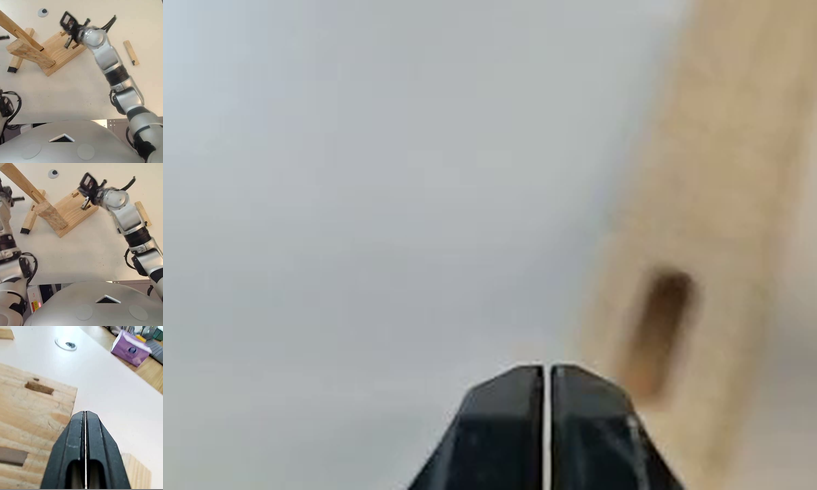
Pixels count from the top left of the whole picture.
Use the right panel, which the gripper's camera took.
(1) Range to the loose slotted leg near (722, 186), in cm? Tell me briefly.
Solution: About 14.4 cm.
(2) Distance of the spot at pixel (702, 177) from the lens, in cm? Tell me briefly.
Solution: 14.6 cm.
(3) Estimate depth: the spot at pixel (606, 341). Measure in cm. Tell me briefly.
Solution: Close to 12.8 cm.
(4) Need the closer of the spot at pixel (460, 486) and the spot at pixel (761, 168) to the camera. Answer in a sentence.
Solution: The nearer one is the spot at pixel (460, 486).
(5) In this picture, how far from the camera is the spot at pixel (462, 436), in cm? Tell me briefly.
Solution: 7.1 cm from the camera.
